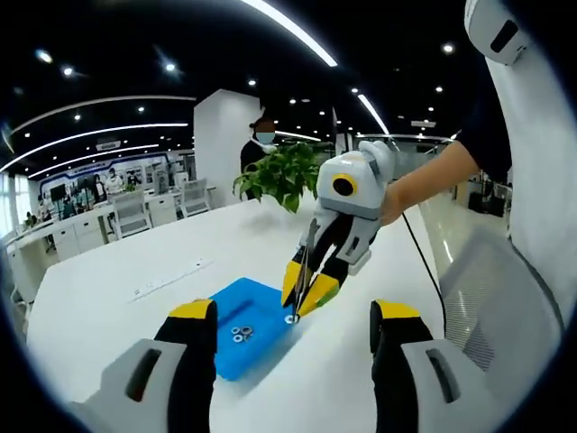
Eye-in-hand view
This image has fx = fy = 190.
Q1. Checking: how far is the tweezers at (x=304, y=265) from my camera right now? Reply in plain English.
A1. 0.188 m, roughly.

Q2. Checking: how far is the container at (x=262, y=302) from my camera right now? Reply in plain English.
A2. It's about 0.319 m away.

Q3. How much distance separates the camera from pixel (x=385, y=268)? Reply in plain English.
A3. About 0.424 m from the camera.

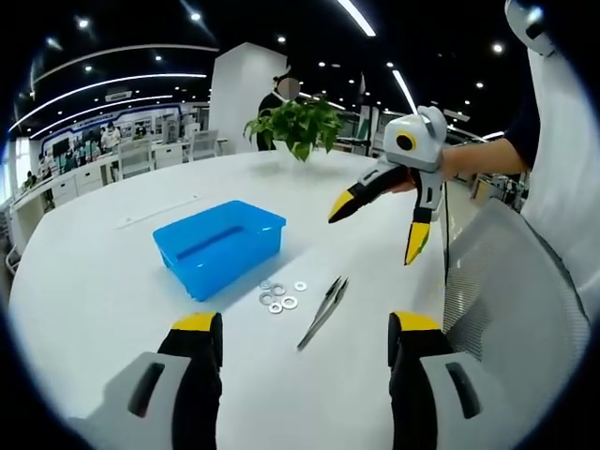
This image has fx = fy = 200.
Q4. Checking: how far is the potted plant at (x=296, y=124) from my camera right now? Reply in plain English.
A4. 0.668 m, roughly.

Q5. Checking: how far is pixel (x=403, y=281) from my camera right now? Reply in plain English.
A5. It's about 0.258 m away.

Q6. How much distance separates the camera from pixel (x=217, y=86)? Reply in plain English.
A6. About 2.791 m from the camera.

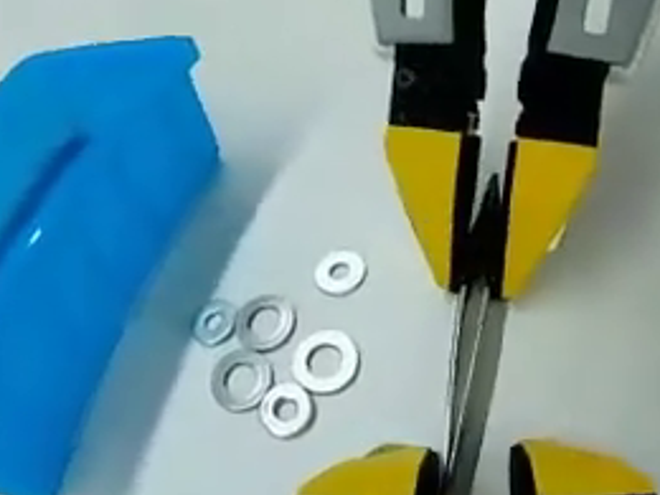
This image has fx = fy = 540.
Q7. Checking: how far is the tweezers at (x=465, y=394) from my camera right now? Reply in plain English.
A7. 0.133 m, roughly.

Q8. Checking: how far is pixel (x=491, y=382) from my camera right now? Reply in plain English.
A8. It's about 0.133 m away.

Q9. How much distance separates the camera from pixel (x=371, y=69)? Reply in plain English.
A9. About 0.235 m from the camera.

